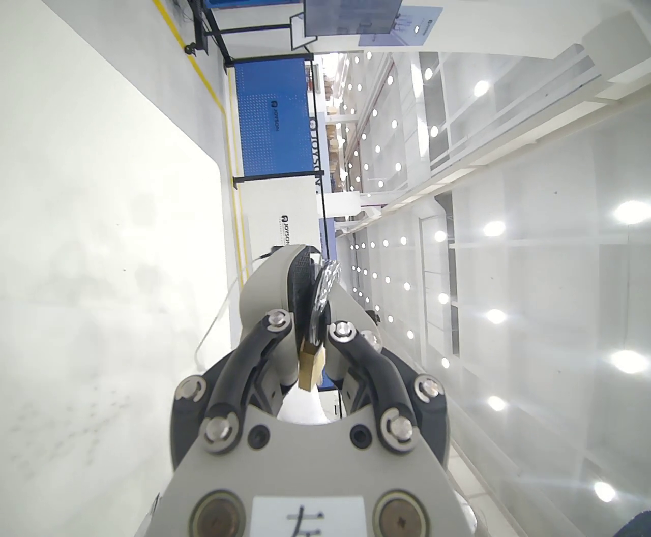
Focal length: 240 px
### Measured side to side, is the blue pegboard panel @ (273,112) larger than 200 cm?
No

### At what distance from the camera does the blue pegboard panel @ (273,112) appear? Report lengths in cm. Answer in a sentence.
The estimated depth of the blue pegboard panel @ (273,112) from the camera is 309.9 cm.

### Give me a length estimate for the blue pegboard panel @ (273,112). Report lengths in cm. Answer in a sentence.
Tip to tip, the blue pegboard panel @ (273,112) measures about 144.6 cm.

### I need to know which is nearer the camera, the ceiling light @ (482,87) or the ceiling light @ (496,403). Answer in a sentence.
In the depth comparison of the ceiling light @ (482,87) and the ceiling light @ (496,403), the closer one is the ceiling light @ (482,87).

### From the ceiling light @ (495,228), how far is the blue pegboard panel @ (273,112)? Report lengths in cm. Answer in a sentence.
Taking depth into account, the ceiling light @ (495,228) and the blue pegboard panel @ (273,112) are 586.1 cm apart.

